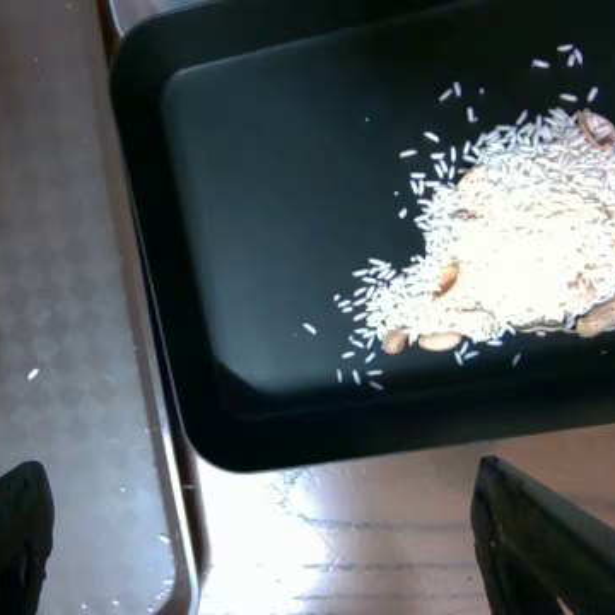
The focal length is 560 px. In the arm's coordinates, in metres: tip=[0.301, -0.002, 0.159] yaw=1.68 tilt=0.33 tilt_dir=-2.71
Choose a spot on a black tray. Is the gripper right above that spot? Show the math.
Black tray: pixel (277, 93)
Spot straight below the gripper: (290, 338)
Offset right in the picture ≈ -0.007 m
Offset up in the picture ≈ 0.110 m
Picture right, in the arm's axes = (cos(yaw), sin(yaw)) = (cos(1.68), sin(1.68)) = (-0.109, 0.994)
Picture up, in the arm's axes = (-sin(yaw), cos(yaw)) = (-0.994, -0.109)
Move = offset right × picture right + offset up × picture up = -0.007 × (-0.109, 0.994) + 0.110 × (-0.994, -0.109) = (-0.109, -0.019) m
Target = tip + move = (0.301, -0.002) + (-0.109, -0.019) = (0.192, -0.021) m
Length of the move = √((-0.109)² + (-0.019)²) = 0.111 m
Lined up (within 0.02 m)? 0.111 ≥ 0.02, so no
